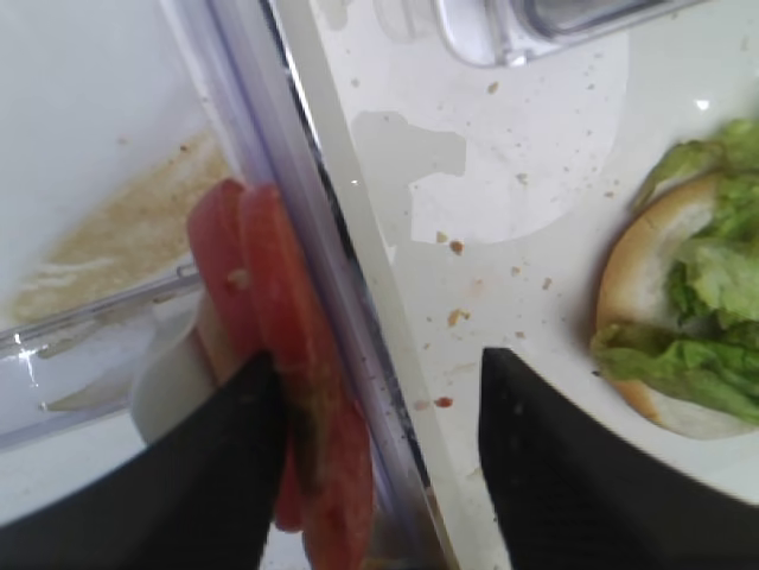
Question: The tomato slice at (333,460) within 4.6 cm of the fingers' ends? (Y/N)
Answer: Y.

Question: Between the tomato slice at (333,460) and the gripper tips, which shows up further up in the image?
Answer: The gripper tips.

